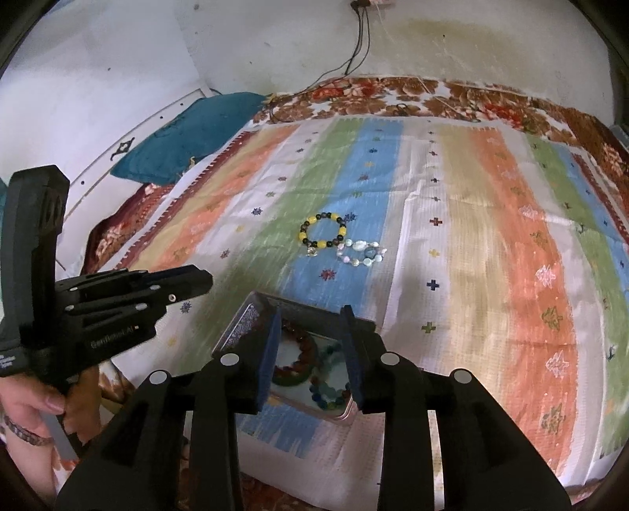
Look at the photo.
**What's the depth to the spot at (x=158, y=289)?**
5.1 inches

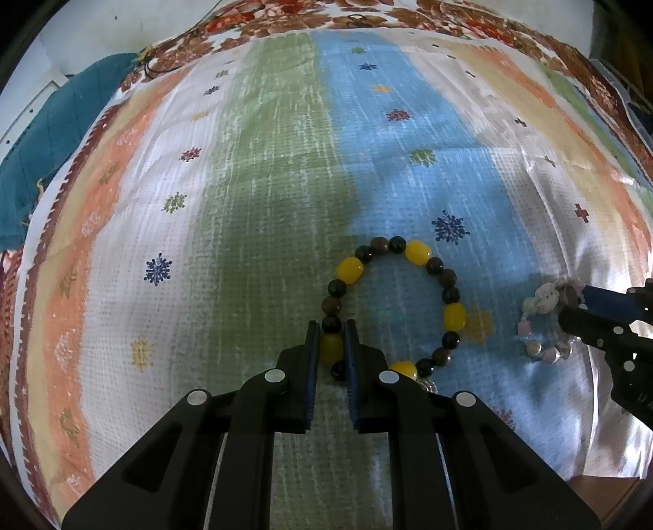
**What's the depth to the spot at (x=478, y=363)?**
4.1 inches

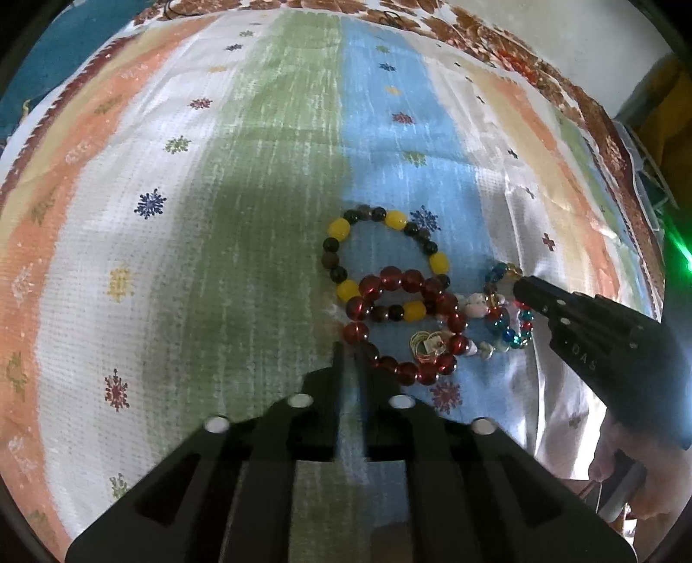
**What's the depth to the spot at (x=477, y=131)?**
9.2 inches

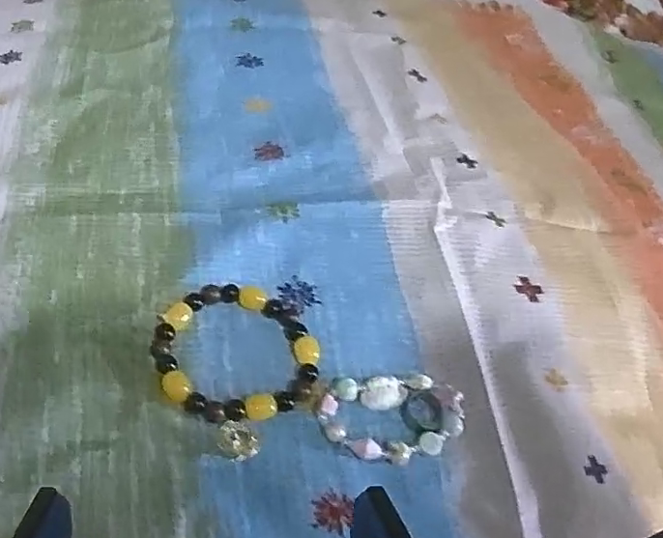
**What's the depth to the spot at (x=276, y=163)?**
14.8 inches

